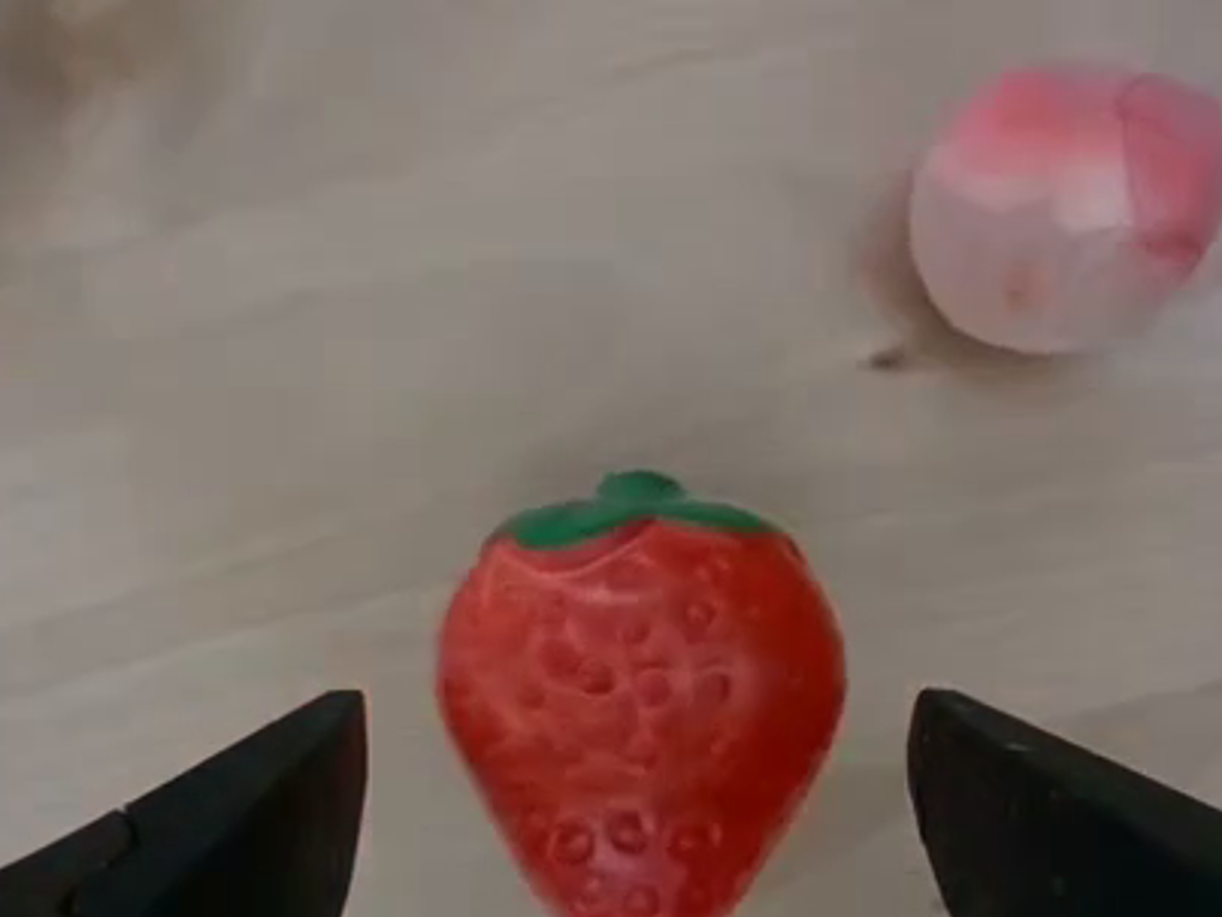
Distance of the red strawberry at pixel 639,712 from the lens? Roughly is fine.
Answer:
The camera is 9 centimetres from the red strawberry at pixel 639,712.
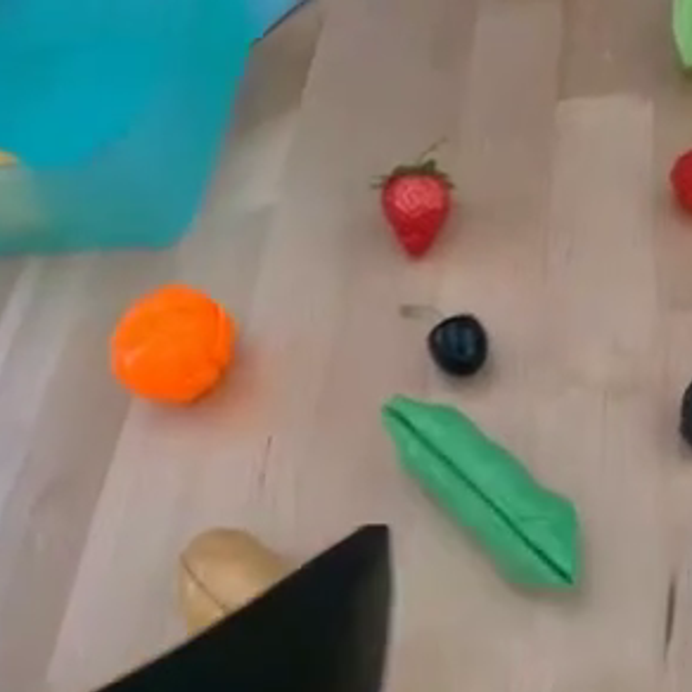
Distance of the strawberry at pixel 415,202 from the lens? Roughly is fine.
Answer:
The camera is 33 centimetres from the strawberry at pixel 415,202.
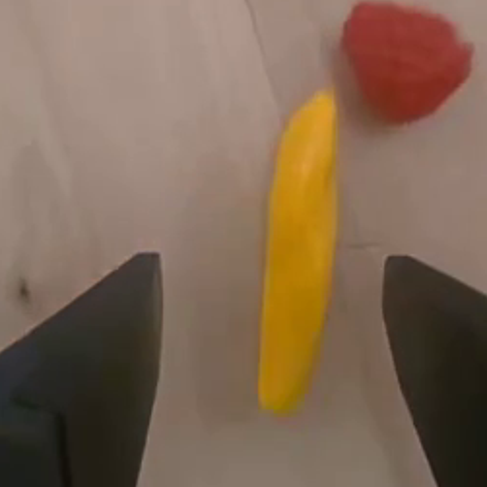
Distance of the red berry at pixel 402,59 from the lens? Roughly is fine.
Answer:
The camera is 13 centimetres from the red berry at pixel 402,59.
